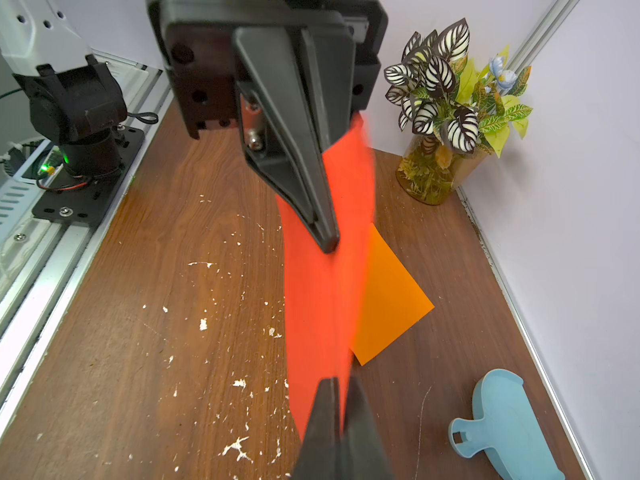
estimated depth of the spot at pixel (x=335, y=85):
10.9 centimeters
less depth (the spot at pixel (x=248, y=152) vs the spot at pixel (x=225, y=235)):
The spot at pixel (x=248, y=152)
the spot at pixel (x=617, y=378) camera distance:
38.5 centimeters
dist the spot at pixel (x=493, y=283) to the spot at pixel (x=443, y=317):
19.0 centimeters
